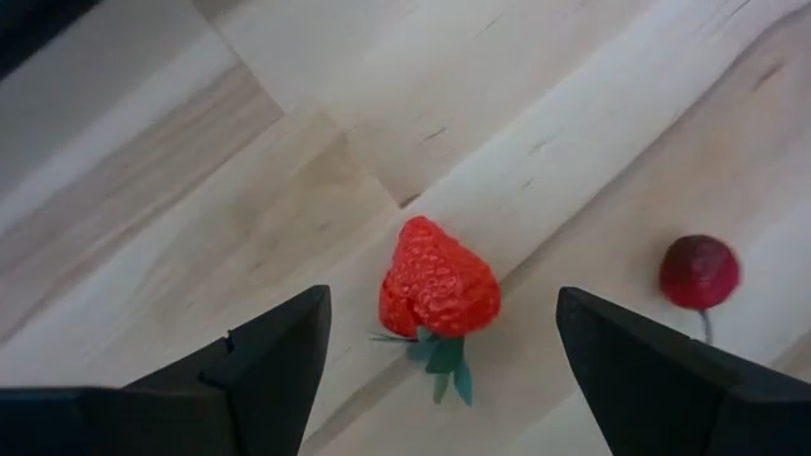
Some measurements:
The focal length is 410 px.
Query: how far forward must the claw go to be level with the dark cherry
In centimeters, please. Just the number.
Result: 2.0
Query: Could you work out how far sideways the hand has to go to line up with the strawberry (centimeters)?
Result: left: 0.3
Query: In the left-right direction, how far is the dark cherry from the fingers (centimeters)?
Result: right: 8.0
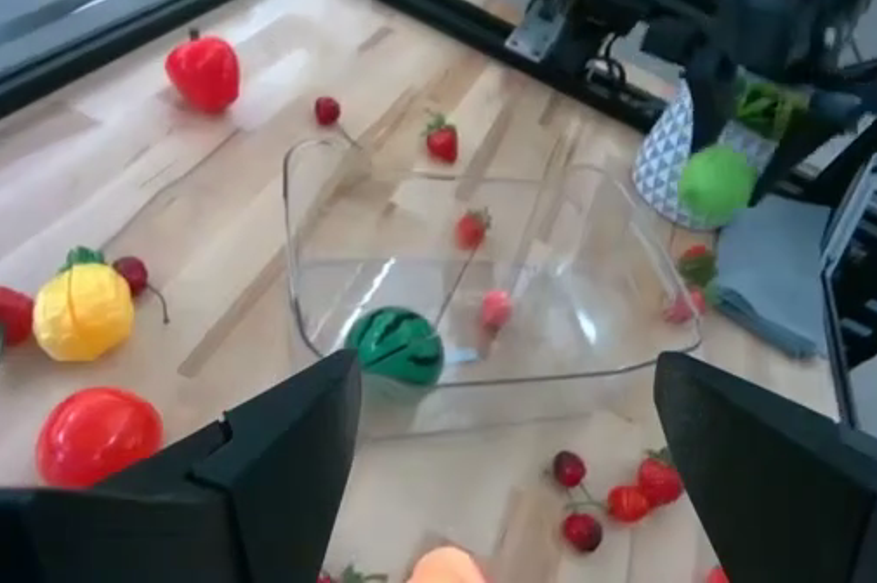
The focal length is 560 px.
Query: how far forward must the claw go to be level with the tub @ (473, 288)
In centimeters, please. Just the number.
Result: 33.3
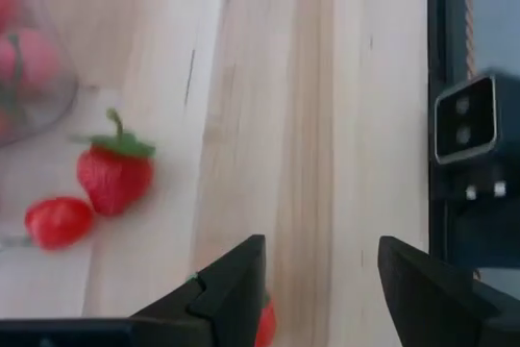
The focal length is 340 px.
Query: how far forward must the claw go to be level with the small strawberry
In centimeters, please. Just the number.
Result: 4.4
